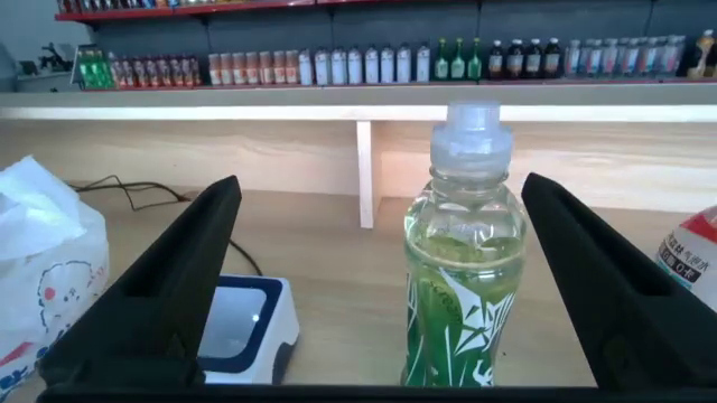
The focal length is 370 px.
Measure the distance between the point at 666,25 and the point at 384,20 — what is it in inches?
56.30

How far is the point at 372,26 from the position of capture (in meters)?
2.140

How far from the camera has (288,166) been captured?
0.623m

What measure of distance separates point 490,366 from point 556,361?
139mm

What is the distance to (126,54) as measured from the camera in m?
2.349

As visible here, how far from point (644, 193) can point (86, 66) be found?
281.9 cm

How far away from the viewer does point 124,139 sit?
665 mm

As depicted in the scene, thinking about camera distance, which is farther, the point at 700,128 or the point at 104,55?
the point at 104,55

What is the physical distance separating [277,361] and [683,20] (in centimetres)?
248.4

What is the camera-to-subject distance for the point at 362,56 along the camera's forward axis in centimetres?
198.9

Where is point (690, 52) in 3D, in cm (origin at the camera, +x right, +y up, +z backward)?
(160.1, 71.4, -174.0)

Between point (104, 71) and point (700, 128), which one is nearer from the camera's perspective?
point (700, 128)

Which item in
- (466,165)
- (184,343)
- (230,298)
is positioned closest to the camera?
(184,343)

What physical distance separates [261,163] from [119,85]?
2.154 m

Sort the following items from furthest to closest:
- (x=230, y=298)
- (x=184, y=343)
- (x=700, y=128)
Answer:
1. (x=700, y=128)
2. (x=230, y=298)
3. (x=184, y=343)

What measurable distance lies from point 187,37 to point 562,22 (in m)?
2.150

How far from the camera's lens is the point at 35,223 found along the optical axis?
343 mm

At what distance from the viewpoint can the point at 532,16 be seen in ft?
6.294

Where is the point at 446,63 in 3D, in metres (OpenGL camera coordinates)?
(0.471, 0.727, -1.926)

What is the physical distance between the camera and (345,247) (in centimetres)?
49.1

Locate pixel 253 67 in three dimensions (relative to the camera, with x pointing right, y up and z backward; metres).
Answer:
(-0.572, 0.734, -2.008)

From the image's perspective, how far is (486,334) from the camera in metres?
0.199

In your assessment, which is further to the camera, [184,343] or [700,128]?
[700,128]
